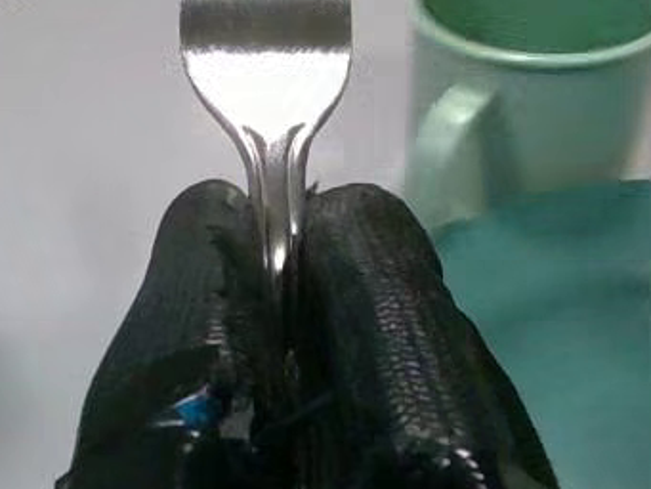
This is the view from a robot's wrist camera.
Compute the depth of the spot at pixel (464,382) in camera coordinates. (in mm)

65 millimeters.

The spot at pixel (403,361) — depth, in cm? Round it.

7 centimeters.

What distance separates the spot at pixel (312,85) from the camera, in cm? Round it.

11 centimeters.

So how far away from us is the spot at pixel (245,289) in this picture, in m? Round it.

0.07 meters.

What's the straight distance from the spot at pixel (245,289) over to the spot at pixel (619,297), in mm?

180 millimeters.

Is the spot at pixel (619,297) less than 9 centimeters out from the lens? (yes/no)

No.

